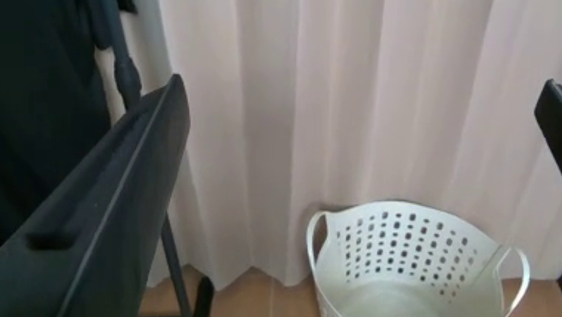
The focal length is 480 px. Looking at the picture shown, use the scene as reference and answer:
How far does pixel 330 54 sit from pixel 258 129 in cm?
25.3

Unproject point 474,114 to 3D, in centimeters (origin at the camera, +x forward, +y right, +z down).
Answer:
(88.0, 37.3, -8.3)

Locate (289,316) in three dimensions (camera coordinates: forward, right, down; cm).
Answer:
(127.7, 2.6, 41.0)

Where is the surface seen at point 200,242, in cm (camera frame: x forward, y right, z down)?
(123.5, -19.7, 20.8)

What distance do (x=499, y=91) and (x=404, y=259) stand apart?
1.813 ft

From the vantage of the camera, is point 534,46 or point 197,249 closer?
point 534,46

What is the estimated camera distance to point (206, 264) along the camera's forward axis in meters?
1.297

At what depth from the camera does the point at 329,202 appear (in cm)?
116.0

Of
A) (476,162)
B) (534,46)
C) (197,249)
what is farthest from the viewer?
(197,249)

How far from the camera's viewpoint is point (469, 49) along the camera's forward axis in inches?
31.00

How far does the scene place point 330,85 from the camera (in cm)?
91.1

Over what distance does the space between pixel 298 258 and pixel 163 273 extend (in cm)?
36.7

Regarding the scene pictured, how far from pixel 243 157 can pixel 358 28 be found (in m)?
0.441

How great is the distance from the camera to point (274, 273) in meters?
1.320

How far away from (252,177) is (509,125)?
0.582 metres

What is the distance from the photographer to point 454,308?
112.3 centimetres

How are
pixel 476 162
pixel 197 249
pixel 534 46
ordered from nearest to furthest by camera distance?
pixel 534 46
pixel 476 162
pixel 197 249

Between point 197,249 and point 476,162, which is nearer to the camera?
point 476,162

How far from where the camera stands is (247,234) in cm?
129.0

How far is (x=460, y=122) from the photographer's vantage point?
0.896 meters

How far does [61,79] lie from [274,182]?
48.0 cm

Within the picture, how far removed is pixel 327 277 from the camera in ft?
3.657
